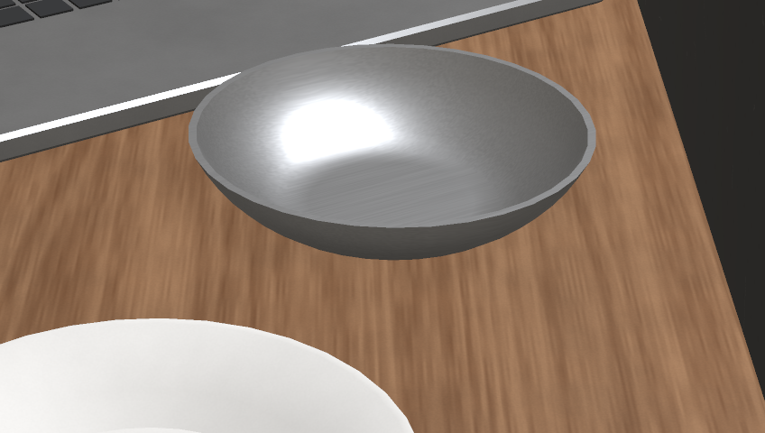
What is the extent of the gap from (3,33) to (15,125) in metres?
0.090

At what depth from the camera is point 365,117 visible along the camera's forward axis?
0.836 meters

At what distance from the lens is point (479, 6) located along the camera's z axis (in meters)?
0.936

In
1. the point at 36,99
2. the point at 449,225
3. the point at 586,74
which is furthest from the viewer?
the point at 586,74

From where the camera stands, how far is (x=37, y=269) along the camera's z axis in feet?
2.473

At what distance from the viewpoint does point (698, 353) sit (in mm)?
710

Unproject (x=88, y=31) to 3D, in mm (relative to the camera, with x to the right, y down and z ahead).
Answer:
(-127, -80, 908)

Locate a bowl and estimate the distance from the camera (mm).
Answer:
[391, 148], 829 mm

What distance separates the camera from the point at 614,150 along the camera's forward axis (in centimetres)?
84.1

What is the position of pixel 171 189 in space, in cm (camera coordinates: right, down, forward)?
(-8.1, -1.0, 80.7)

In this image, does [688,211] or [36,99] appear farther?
[36,99]

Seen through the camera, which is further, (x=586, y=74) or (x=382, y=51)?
(x=586, y=74)

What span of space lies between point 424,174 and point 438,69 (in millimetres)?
51

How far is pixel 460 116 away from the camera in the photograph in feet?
2.729

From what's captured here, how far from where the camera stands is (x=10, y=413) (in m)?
0.653

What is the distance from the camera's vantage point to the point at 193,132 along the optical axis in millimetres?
773

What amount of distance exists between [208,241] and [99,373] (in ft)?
0.374

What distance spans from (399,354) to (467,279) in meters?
0.056
